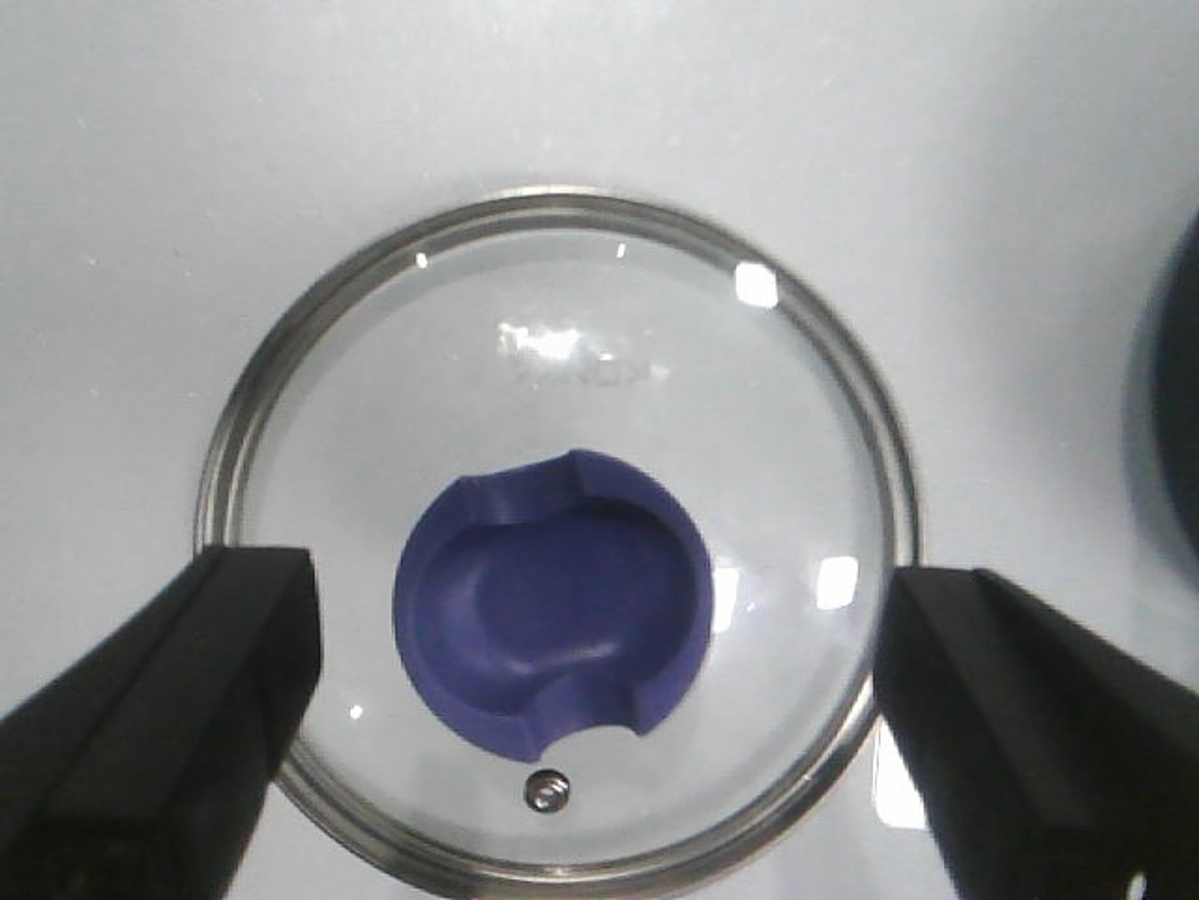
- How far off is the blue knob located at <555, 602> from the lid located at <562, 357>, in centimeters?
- 6.9 centimeters
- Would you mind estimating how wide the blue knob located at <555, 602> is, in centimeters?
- 6.0 centimeters
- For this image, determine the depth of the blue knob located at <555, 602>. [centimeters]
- 17.7 centimeters
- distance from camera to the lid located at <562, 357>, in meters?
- 0.225 meters
